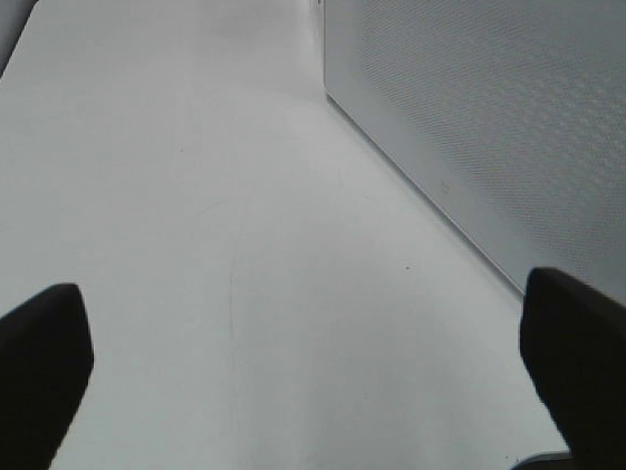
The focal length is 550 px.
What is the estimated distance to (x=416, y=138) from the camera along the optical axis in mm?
431

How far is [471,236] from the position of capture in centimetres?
42.8

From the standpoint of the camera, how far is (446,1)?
33.3 cm

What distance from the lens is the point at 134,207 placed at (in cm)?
46.7

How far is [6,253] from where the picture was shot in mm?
441

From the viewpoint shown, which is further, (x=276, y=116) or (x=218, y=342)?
(x=276, y=116)

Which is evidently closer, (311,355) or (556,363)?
(556,363)

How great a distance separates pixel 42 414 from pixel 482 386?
0.32 metres

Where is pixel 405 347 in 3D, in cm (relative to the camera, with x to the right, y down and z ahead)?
(6.4, 7.7, 38.8)

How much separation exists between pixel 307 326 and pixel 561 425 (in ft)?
0.96

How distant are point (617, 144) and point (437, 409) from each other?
19.3 cm

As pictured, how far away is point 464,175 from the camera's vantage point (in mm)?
397

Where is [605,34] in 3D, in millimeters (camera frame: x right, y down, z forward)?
(134, -92, 252)

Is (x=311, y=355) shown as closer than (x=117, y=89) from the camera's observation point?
Yes

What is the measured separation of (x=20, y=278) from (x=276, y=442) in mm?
235

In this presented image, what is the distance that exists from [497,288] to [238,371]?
19.7cm

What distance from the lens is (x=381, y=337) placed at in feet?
1.29

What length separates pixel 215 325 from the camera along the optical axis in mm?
401

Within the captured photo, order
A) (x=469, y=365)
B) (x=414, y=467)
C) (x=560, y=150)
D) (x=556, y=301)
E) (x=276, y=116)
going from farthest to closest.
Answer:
(x=276, y=116), (x=469, y=365), (x=414, y=467), (x=560, y=150), (x=556, y=301)

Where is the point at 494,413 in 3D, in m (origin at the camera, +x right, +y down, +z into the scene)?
(0.115, 0.113, 0.362)

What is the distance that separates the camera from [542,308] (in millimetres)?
116

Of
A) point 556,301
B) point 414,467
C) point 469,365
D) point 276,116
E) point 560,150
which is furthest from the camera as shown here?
point 276,116

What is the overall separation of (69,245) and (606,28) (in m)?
0.40
